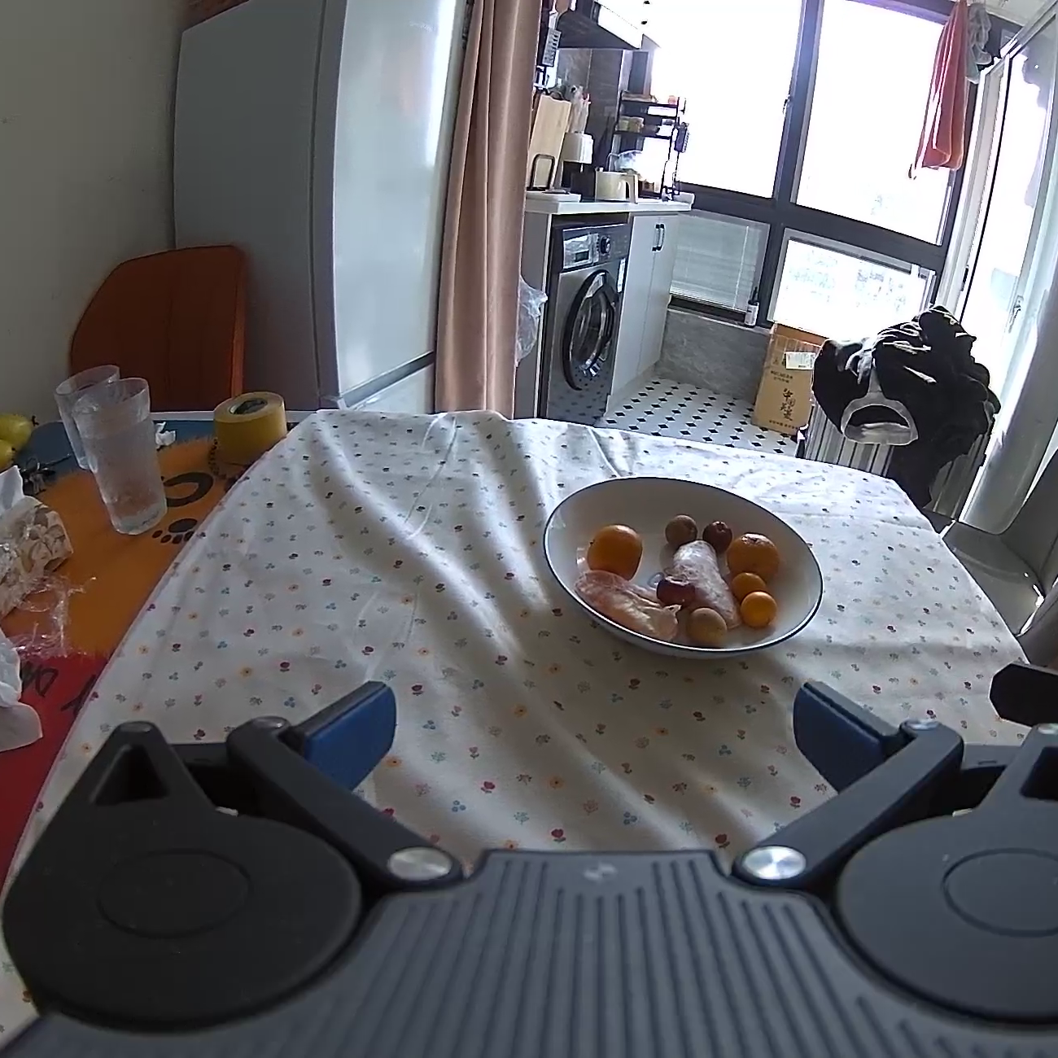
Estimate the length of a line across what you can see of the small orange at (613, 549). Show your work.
Actual span ~ 3.8 cm
Opposite edges: (590, 543), (641, 556)
Span in the image = sqrt((641 - 590)**2 + (556 - 543)**2) = 53 px
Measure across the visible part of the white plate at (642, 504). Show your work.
Actual span ~ 20.5 cm
Opposite edges: (543, 541), (820, 596)
Span in the image = sqrt((820 - 543)**2 + (596 - 541)**2) = 282 px
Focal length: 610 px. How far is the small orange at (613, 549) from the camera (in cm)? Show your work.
Depth = focal length * actual span / span in the image = 610 * 3.8 / 53 = 43.7 cm
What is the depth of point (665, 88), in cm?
235.1
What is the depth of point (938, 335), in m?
1.164
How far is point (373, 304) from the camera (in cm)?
106.0
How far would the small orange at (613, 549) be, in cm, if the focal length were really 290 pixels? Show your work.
Depth = focal length * actual span / span in the image = 290 * 3.8 / 53 = 20.8 cm
